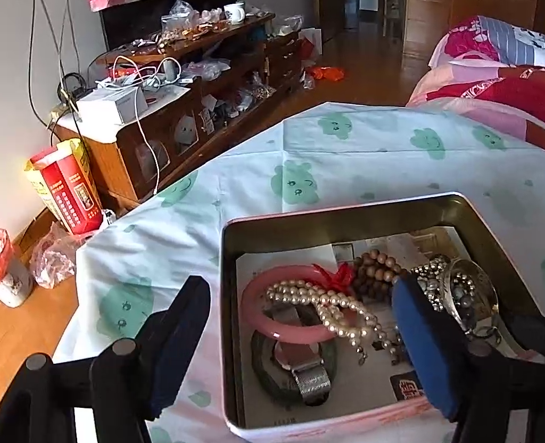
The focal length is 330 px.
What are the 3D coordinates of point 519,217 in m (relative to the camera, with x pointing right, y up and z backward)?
(0.252, -0.001, -0.266)

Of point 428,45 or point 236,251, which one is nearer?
point 236,251

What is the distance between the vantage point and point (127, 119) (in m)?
0.91

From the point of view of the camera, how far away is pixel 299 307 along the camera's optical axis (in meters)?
0.21

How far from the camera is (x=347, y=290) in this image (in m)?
0.21

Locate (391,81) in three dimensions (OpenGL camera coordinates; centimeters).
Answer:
(90.0, 106.1, -220.5)

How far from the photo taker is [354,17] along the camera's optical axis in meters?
3.67

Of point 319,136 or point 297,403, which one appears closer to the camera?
point 297,403

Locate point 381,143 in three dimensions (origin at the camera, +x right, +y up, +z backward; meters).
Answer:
(0.130, 0.093, -0.370)

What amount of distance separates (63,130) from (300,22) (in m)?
1.39

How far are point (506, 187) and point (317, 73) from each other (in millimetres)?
2100

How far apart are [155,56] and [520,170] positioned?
1168 millimetres

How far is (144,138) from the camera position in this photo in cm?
100.0

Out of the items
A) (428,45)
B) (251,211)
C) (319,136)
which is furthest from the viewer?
(428,45)

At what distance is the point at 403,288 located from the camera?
105 millimetres

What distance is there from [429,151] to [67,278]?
117.6cm

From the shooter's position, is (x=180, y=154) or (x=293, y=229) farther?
(x=180, y=154)

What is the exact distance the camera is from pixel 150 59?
41.40 inches

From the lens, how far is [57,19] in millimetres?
885

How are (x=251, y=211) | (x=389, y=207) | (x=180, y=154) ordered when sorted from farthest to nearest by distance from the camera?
1. (x=180, y=154)
2. (x=251, y=211)
3. (x=389, y=207)

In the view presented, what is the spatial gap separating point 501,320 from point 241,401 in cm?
19.2

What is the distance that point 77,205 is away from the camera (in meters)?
1.07

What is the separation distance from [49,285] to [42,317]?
0.12m
